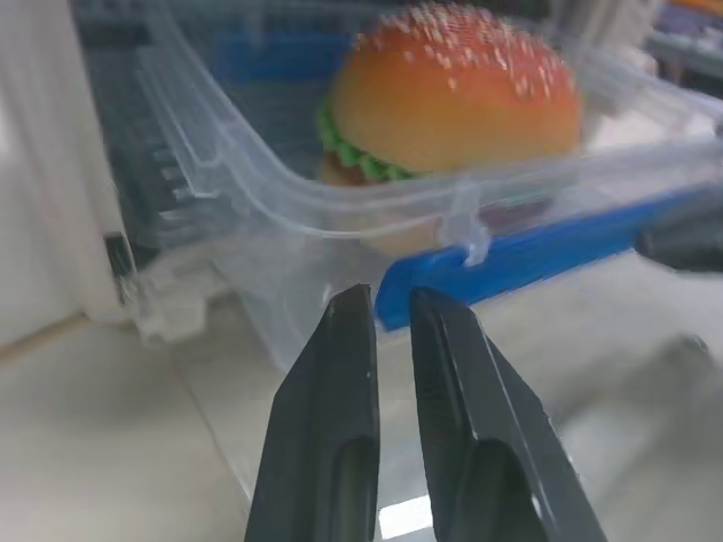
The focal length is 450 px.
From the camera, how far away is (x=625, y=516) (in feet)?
0.473

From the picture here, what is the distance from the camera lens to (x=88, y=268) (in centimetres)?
16.0

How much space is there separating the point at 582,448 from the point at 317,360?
135mm

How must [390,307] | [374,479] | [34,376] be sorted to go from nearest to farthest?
1. [374,479]
2. [390,307]
3. [34,376]

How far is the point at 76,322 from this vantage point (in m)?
0.167

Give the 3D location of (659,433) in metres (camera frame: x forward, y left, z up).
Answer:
(0.169, -0.113, -0.062)

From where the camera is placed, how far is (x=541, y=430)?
0.062 meters

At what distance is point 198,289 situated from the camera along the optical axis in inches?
6.69

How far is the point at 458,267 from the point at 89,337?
137 millimetres

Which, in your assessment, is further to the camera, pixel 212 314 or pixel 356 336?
pixel 212 314

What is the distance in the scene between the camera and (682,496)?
152 mm

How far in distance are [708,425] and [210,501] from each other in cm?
18.6

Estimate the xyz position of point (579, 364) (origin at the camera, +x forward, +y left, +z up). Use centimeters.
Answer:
(19.0, -9.2, -4.0)

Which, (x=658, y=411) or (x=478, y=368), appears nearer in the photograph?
(x=478, y=368)

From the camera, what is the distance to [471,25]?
0.524 ft

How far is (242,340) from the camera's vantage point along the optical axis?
172 mm

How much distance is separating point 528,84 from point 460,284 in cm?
8.4

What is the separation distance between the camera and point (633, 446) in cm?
16.3

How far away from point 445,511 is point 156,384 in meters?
0.124

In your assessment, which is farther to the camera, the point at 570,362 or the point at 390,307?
the point at 570,362

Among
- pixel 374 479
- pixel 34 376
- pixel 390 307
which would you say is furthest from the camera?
pixel 34 376

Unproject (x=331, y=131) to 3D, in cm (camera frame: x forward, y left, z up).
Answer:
(17.0, 1.1, 5.3)

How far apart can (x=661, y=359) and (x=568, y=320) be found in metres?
0.042
